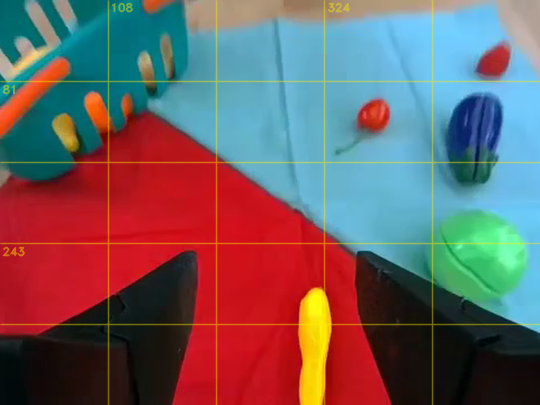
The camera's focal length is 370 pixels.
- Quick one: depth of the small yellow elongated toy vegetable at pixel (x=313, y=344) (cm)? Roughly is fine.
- 19 centimetres
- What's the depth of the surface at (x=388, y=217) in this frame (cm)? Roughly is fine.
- 25 centimetres
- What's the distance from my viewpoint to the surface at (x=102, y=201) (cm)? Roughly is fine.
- 26 centimetres
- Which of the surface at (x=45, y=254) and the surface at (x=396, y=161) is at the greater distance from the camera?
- the surface at (x=396, y=161)
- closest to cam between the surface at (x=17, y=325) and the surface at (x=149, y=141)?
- the surface at (x=17, y=325)
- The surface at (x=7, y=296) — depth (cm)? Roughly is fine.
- 21 centimetres
